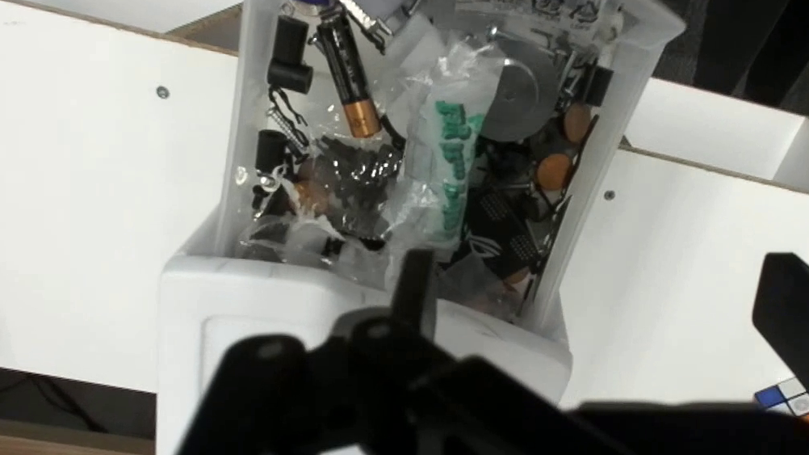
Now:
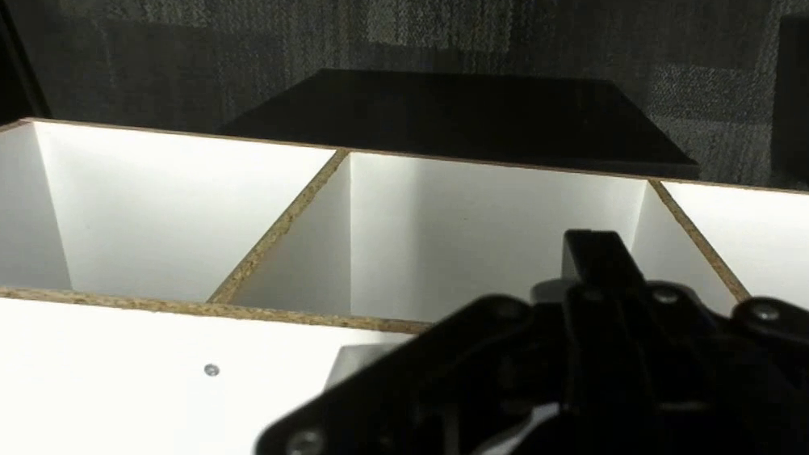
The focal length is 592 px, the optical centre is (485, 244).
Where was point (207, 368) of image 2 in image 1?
[159, 90]
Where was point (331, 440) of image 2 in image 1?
on the gripper
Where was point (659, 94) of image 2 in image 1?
hidden
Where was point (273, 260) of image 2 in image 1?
[223, 34]
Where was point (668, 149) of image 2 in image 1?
hidden
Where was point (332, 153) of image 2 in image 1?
out of view
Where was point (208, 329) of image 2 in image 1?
[165, 53]
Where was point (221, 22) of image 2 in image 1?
out of view
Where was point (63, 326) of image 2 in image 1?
[39, 34]
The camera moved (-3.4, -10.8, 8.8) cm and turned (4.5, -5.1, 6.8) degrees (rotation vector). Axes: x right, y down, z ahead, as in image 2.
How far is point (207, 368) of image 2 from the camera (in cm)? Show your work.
Same point in image 1: (159, 90)
Lens distortion: small
Without the rotation = (159, 90) rotated by (-4.5, 5.1, -6.8) degrees = (216, 178)
Shift in y = 178 − 368 = -190 px
Pixels from centre = 178 − 244 = -66 px
Depth = (focal length × move down − pixels from centre × move ahead) / shift = (592 × (-10.8) − (-66) × 8.8) / (-190) = (-6393.6 − (-580.8)) / (-190) = -5812.8 / (-190) = 30.6 cm
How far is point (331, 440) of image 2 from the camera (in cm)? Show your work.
Same point in image 1: it moves with the camera, so can't triangulate
Estimated depth ≈ 8.5 cm
